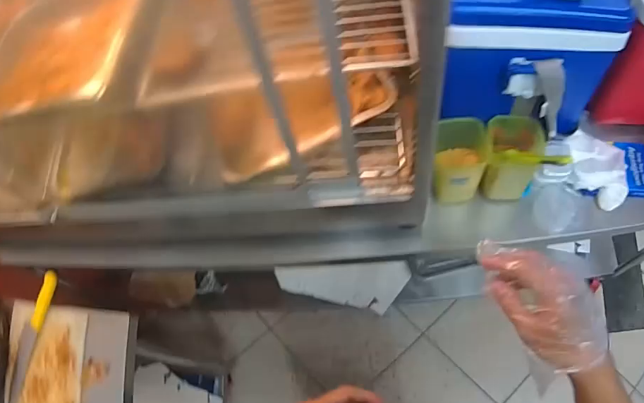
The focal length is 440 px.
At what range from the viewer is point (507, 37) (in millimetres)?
505

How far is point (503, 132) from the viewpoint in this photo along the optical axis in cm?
70.6

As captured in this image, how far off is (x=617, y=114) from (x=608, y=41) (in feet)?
1.12

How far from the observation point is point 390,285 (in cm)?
137.0

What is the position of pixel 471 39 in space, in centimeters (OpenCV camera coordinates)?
(19.0, -20.9, 50.9)

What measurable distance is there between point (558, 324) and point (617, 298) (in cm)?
131.9

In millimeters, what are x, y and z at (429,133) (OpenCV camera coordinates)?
(134, -84, 524)

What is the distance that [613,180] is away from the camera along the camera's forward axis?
0.70 metres

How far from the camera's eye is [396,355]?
1.42m

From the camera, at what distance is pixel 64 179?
0.71 m

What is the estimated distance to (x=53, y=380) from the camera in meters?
0.74

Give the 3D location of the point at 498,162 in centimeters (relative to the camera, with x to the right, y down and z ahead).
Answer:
(29.1, -6.4, 67.6)

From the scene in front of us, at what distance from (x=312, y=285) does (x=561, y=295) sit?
108.0 centimetres

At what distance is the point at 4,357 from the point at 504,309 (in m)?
1.02

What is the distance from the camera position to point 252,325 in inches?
61.11

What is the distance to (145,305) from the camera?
1451 mm
